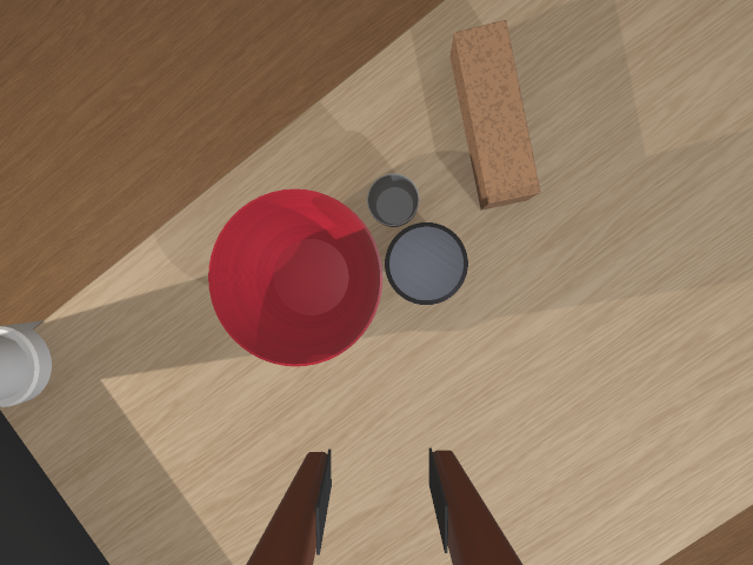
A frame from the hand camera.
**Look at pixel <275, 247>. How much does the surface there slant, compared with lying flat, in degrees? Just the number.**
54

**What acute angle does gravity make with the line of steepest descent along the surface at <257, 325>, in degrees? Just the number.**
30

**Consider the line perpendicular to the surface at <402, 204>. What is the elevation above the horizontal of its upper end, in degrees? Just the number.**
90

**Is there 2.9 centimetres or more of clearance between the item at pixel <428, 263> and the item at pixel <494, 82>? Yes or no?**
Yes

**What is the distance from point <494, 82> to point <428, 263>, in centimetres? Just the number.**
19.4

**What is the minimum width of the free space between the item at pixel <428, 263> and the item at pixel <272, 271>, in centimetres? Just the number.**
0.5

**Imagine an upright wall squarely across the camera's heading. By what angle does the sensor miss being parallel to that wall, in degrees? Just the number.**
85

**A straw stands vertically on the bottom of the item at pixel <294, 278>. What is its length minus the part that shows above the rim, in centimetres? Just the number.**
6.8

